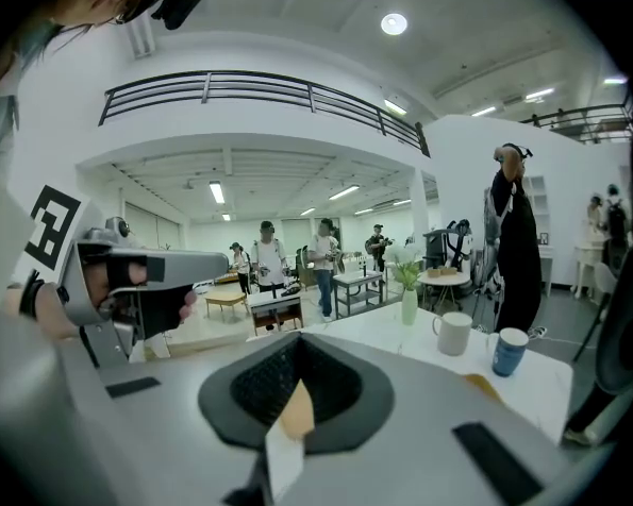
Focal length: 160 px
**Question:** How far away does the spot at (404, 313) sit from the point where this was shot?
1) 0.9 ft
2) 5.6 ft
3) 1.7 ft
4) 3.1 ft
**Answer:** 3

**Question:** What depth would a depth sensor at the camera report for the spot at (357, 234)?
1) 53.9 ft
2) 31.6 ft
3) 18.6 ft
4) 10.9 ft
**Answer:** 3

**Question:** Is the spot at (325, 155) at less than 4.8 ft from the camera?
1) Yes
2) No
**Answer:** 2

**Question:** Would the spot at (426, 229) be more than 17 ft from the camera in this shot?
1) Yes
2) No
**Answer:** 2

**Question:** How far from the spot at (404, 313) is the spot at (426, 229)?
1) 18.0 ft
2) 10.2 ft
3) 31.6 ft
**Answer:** 2

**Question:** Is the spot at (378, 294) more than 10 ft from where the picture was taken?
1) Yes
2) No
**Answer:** 2

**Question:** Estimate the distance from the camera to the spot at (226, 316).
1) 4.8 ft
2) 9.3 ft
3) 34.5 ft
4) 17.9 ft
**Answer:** 2

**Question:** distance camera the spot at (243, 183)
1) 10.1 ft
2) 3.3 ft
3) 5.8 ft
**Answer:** 1

